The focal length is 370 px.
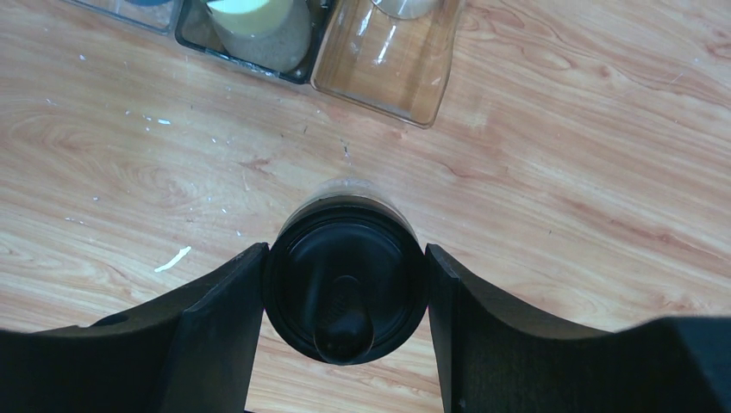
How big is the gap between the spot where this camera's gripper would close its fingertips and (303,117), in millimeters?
167

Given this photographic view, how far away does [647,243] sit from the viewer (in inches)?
12.98

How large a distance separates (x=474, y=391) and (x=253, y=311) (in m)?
0.073

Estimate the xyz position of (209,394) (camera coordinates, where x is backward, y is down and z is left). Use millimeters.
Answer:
(-88, 46, 36)

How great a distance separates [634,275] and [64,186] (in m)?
0.480

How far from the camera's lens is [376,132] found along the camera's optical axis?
11.53 inches

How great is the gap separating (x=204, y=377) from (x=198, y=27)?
0.812 ft

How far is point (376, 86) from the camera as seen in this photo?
11.35 inches

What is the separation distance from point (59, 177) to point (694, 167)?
0.522m

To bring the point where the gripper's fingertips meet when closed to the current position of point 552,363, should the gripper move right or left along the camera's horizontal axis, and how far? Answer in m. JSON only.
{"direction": "right", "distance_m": 0.031}

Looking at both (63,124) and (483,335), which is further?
(63,124)

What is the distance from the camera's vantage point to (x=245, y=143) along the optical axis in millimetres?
284

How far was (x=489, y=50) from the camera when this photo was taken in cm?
29.3

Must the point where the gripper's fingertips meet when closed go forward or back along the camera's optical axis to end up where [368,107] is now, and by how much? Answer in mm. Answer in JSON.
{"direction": "forward", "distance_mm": 141}

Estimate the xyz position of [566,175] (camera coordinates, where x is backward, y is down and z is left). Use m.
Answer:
(-0.314, -0.024, -0.174)

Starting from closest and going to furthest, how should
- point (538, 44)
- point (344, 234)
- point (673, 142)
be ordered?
1. point (344, 234)
2. point (538, 44)
3. point (673, 142)

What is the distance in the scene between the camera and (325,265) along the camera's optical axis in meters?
0.132

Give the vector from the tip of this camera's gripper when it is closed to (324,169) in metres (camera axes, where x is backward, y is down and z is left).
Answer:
(-0.144, -0.047, 0.024)

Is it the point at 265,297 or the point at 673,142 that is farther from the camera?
the point at 673,142

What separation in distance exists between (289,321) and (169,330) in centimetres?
6.8

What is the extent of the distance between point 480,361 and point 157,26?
0.304 metres

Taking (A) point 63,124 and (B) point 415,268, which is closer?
(B) point 415,268

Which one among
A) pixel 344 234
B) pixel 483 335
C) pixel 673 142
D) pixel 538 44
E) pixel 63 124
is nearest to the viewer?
pixel 483 335

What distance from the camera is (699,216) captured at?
1.087 feet

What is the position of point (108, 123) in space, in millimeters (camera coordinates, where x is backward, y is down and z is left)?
(-273, -60, 188)

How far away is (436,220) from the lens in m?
0.308

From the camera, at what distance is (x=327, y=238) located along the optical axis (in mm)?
132
